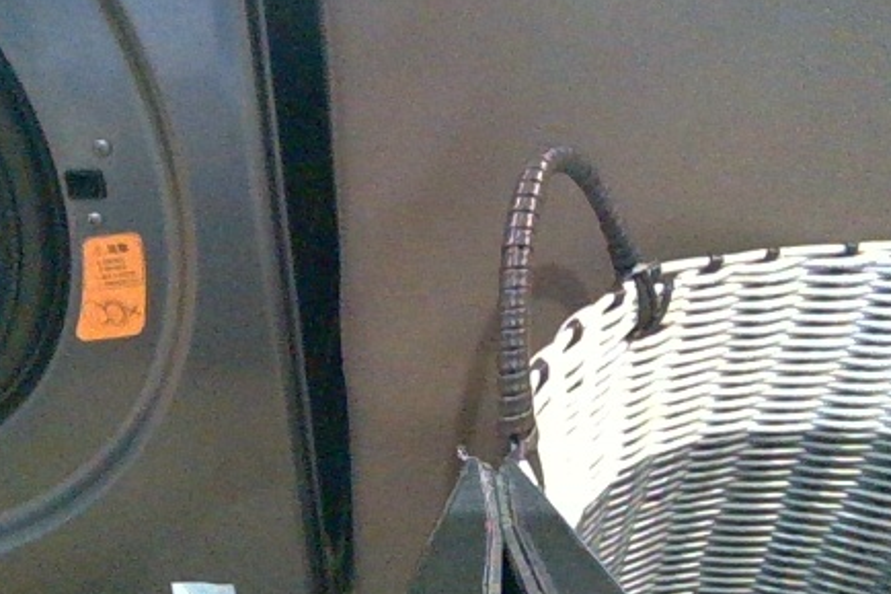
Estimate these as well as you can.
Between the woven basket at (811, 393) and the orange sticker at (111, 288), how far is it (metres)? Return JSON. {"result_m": 0.382}
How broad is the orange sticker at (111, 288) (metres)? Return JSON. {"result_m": 0.035}
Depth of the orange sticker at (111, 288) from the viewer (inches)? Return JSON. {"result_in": 16.7}
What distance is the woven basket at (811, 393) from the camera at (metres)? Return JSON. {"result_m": 0.449}
